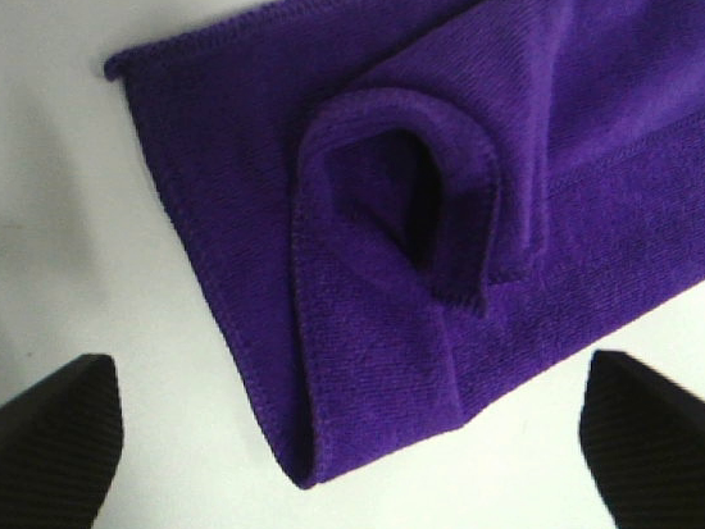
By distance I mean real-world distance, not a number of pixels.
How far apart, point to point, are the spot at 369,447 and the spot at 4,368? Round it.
10 cm
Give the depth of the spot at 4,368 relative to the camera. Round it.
15 cm
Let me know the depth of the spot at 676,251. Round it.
22 cm
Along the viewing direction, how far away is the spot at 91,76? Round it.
14 cm
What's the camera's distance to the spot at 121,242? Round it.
15 cm
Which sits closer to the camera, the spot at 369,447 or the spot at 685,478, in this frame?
the spot at 685,478
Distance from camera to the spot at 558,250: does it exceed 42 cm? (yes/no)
no
